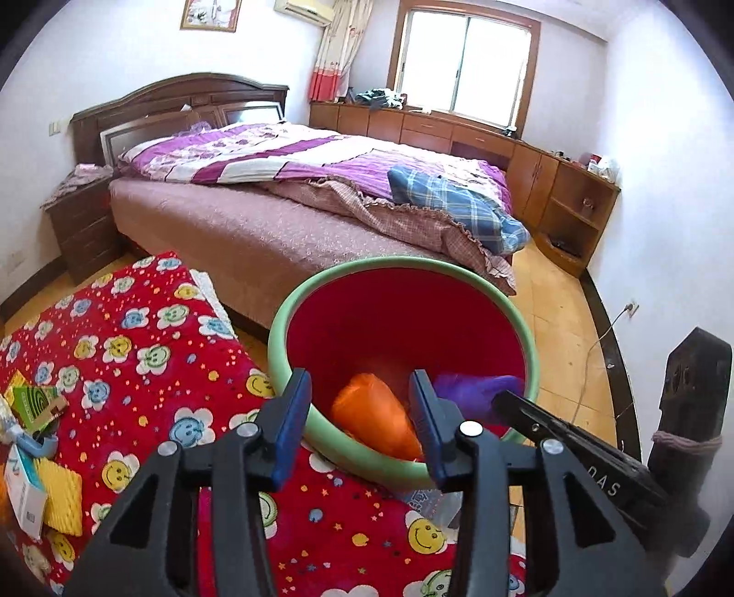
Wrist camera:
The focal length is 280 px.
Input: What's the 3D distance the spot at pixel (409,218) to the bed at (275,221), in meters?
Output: 0.346 m
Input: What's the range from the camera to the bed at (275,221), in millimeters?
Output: 693 mm
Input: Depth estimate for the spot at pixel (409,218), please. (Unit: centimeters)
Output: 60.1 cm
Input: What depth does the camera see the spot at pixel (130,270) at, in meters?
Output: 0.293 m
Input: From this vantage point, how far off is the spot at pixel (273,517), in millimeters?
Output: 127 mm
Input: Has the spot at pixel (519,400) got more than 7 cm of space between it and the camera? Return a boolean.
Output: true
